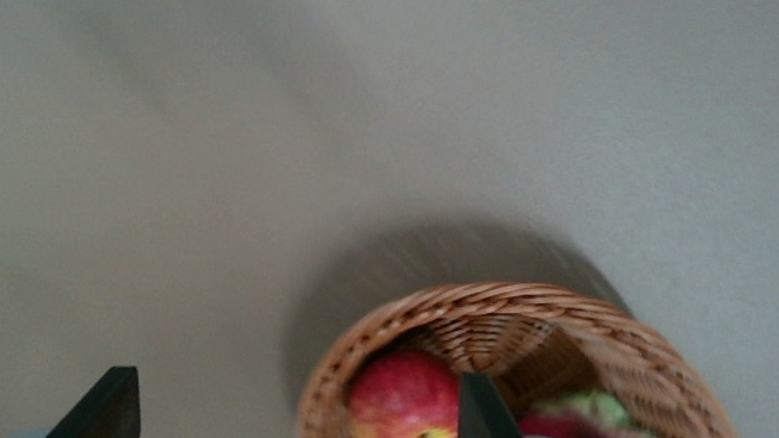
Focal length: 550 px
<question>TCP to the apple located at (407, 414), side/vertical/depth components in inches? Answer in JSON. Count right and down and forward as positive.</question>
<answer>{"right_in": 2, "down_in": 3, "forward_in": 5}</answer>
